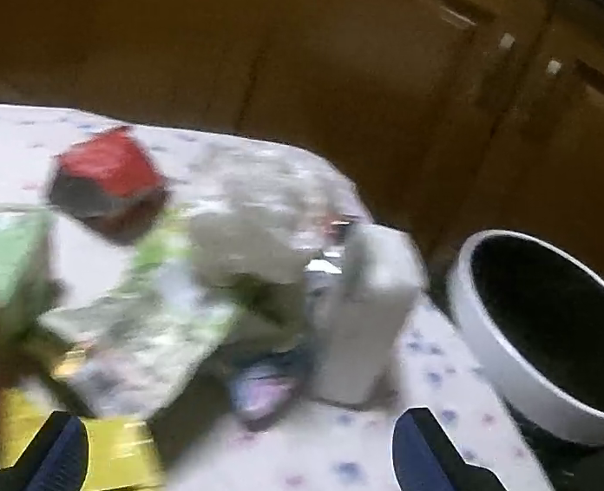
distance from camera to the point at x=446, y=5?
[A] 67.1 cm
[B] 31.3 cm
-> A
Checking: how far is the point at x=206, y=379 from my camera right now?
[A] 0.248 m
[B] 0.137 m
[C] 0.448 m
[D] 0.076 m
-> A
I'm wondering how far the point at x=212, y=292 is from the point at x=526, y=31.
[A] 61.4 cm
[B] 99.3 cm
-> A
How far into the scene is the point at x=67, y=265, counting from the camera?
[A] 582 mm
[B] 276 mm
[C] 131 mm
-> B
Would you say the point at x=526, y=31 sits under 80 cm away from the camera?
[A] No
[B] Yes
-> B
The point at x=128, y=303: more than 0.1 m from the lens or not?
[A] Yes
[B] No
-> A
